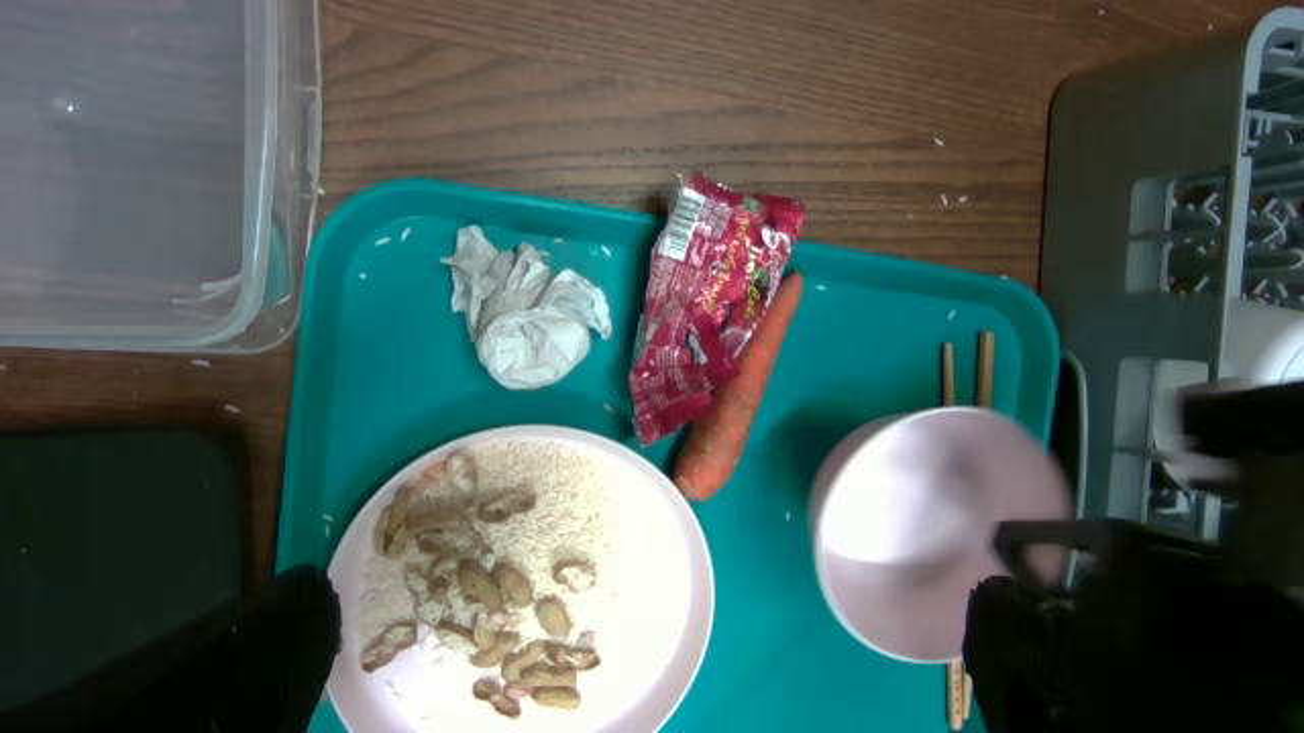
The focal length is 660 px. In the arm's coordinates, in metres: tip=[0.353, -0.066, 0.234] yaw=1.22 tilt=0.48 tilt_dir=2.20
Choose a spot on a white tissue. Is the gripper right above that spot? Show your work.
White tissue: pixel (532, 312)
Going straight down, the gripper lands at: (514, 406)
Error right in the picture ≈ 0.006 m
Error up in the picture ≈ 0.045 m
Picture right, in the arm's axes = (cos(yaw), sin(yaw)) = (cos(1.22), sin(1.22)) = (0.344, 0.939)
Picture up, in the arm's axes = (-sin(yaw), cos(yaw)) = (-0.939, 0.344)
Move = error right × picture right + error up × picture up = 0.006 × (0.344, 0.939) + 0.045 × (-0.939, 0.344) = (-0.040, 0.021) m
New position = tip + move = (0.353, -0.066) + (-0.040, 0.021) = (0.313, -0.045) m
Length of the move = √((-0.040)² + 0.021²) = 0.045 m
Lined up (within 0.02 m)? 0.045 ≥ 0.02, so no
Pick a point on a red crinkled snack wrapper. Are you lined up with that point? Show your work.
Red crinkled snack wrapper: pixel (726, 241)
Going straight down, the gripper lands at: (514, 406)
Error right in the picture ≈ 0.097 m
Error up in the picture ≈ 0.080 m
Picture right, in the arm's axes = (cos(yaw), sin(yaw)) = (cos(1.22), sin(1.22)) = (0.344, 0.939)
Picture up, in the arm's axes = (-sin(yaw), cos(yaw)) = (-0.939, 0.344)
Move = error right × picture right + error up × picture up = 0.097 × (0.344, 0.939) + 0.080 × (-0.939, 0.344) = (-0.042, 0.119) m
New position = tip + move = (0.353, -0.066) + (-0.042, 0.119) = (0.311, 0.053) m
Length of the move = √((-0.042)² + 0.119²) = 0.126 m
Lined up (within 0.02 m)? 0.126 ≥ 0.02, so no
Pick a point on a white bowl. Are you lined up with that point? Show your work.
White bowl: pixel (944, 471)
Going straight down, the gripper lands at: (514, 406)
Error right in the picture ≈ 0.216 m
Error up in the picture ≈ -0.036 m
Picture right, in the arm's axes = (cos(yaw), sin(yaw)) = (cos(1.22), sin(1.22)) = (0.344, 0.939)
Picture up, in the arm's axes = (-sin(yaw), cos(yaw)) = (-0.939, 0.344)
Move = error right × picture right + error up × picture up = 0.216 × (0.344, 0.939) + (-0.036) × (-0.939, 0.344) = (0.108, 0.190) m
New position = tip + move = (0.353, -0.066) + (0.108, 0.190) = (0.461, 0.124) m
Length of the move = √(0.108² + 0.190²) = 0.219 m
Lined up (within 0.02 m)? 0.219 ≥ 0.02, so no
